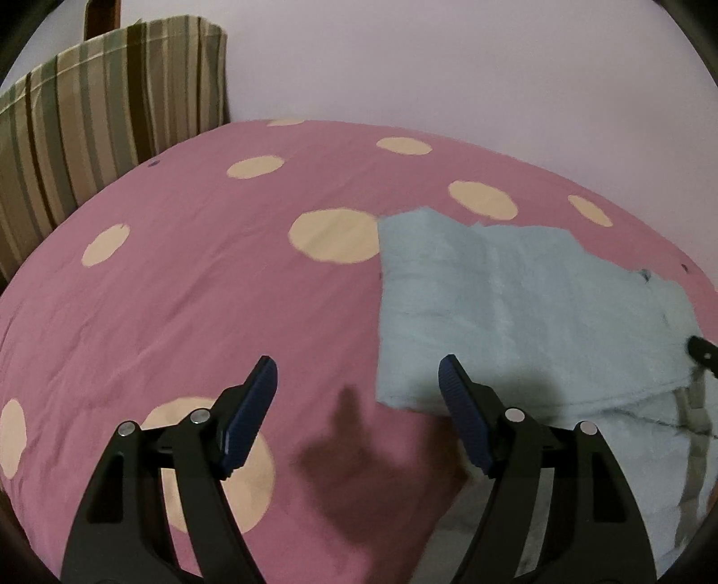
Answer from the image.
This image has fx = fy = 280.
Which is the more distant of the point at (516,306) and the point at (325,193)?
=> The point at (325,193).
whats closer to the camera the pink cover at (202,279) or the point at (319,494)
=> The point at (319,494).
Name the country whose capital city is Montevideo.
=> Uruguay
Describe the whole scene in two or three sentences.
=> A light blue piece of fabric lies on a pink sheet with cream polka dots, seen through a wide-angle camera. Black gripper fingers with bluish pads reach in from the bottom of the view. A striped cushion or piece of fabric stands at the upper left, in front of a pale wall.
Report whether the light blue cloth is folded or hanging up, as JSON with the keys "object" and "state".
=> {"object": "light blue cloth", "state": "folded"}
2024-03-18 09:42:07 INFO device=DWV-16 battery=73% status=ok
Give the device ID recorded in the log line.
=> DWV-16
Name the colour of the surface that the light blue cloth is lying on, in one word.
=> Pink
